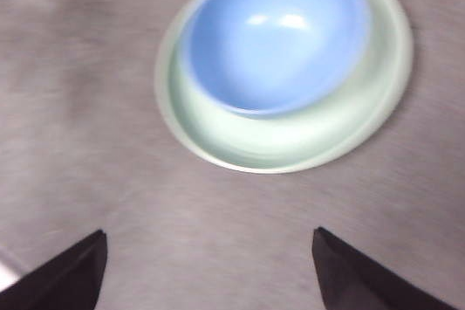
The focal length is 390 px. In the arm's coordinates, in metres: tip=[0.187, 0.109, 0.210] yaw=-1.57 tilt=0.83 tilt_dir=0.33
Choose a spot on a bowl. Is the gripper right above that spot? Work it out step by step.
Bowl: at (277, 31)
Going straight down, the gripper lands at: (292, 285)
Offset right in the image ≈ 0.003 m
Offset up in the image ≈ 0.221 m
Image right, in the arm's axes = (cos(yaw), sin(yaw)) = (cos(-1.57), sin(-1.57)) = (0.001, -1.000)
Image up, in the arm's axes = (-sin(yaw), cos(yaw)) = (1.000, 0.001)
Move = offset right × image right + offset up × image up = 0.003 × (0.001, -1.000) + 0.221 × (1.000, 0.001) = (0.221, -0.003) m
Goal = tip + move = (0.187, 0.109) + (0.221, -0.003) = (0.408, 0.106) m
Distance to move = √(0.221² + (-0.003)²) = 0.221 m
Lined up (within 0.02 m)? 0.221 ≥ 0.02, so no
